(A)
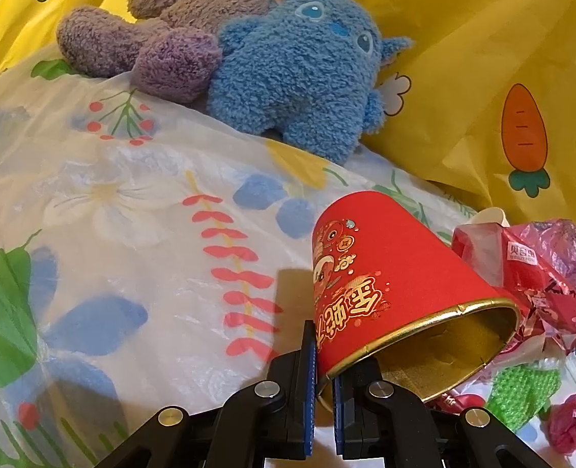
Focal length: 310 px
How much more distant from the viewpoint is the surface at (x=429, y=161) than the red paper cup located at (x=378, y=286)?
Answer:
24.4 cm.
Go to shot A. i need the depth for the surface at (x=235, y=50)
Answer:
26.5 cm.
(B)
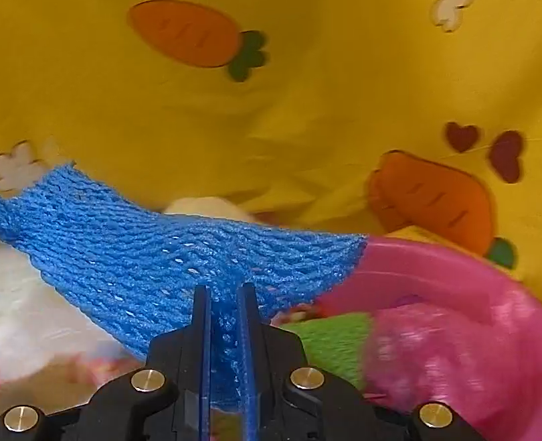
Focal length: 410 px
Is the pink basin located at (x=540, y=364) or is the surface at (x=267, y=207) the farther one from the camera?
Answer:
The surface at (x=267, y=207).
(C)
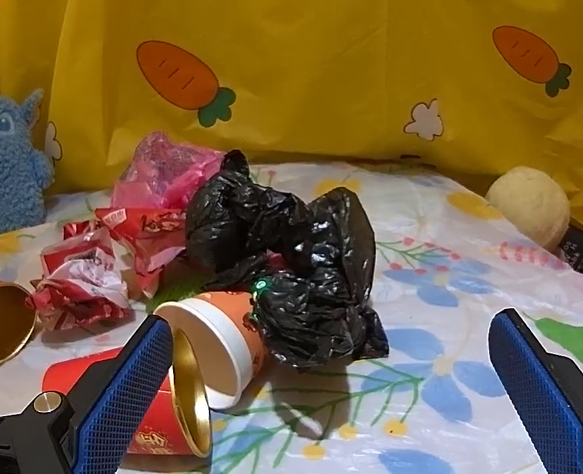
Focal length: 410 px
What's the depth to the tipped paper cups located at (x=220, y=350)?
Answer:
22.4 cm.
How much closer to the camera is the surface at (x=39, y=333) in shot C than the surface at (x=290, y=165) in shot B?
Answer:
28.6 cm.
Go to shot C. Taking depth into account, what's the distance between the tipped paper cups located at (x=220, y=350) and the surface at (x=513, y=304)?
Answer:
26.4 cm.
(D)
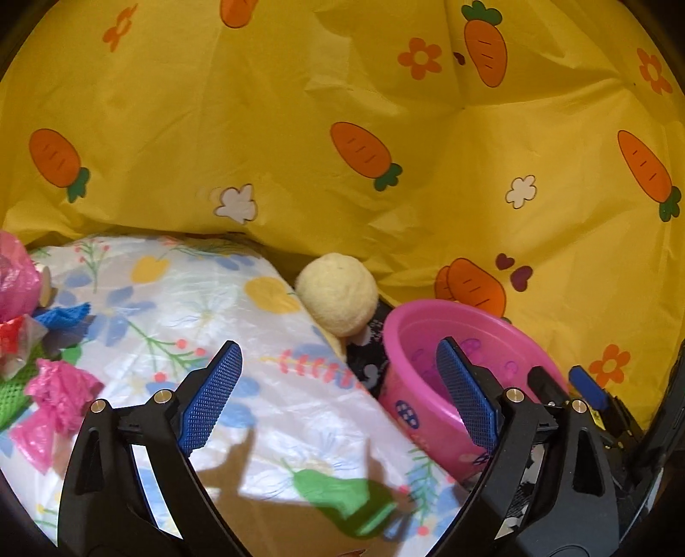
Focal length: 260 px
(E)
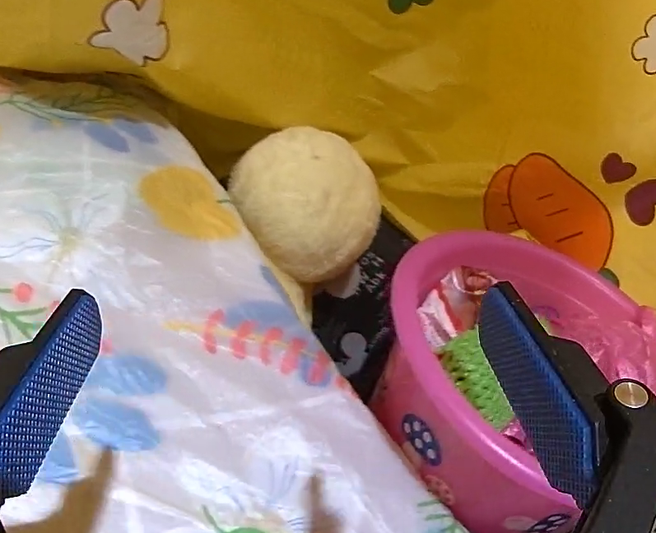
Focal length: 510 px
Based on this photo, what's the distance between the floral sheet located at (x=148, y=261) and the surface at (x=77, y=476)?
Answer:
14.9 cm.
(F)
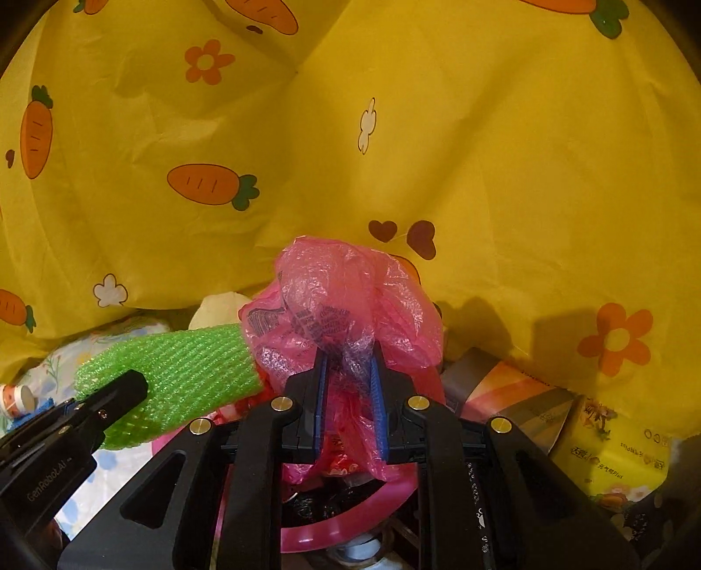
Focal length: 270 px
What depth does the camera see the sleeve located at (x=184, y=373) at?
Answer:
13.1 cm.
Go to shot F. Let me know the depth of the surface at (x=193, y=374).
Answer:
13.3 cm.
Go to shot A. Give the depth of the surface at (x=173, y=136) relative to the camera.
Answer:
23.4 cm.
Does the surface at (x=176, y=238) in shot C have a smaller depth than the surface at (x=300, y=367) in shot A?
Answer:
No.
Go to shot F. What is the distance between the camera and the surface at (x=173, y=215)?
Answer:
40.6 cm.
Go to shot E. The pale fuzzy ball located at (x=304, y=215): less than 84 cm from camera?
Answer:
Yes.
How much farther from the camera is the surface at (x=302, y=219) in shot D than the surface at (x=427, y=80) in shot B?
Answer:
7.5 cm.
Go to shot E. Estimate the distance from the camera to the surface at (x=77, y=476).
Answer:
19.9 cm.
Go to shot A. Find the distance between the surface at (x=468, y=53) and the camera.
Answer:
25.5 cm.
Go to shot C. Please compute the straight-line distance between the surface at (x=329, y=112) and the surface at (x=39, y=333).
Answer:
44.4 cm.
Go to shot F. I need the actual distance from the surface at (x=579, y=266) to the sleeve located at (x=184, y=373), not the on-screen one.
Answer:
30.7 cm.
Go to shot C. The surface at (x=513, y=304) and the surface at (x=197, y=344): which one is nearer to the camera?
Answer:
The surface at (x=197, y=344).
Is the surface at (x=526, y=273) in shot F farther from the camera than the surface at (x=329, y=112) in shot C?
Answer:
No.
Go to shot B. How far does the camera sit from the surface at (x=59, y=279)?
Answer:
15.2 cm.
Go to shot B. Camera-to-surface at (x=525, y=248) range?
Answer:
35.4 cm.
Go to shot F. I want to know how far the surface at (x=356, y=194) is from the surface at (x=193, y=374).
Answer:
28.7 cm.
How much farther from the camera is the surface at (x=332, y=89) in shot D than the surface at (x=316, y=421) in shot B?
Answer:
29.7 cm.
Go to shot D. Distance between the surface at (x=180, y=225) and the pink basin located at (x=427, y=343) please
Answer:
41.1 cm.
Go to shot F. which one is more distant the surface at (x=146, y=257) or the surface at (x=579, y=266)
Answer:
The surface at (x=146, y=257).
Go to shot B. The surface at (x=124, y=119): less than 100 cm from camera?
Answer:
Yes.
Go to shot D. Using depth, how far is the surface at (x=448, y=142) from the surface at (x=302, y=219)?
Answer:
34.5 cm.
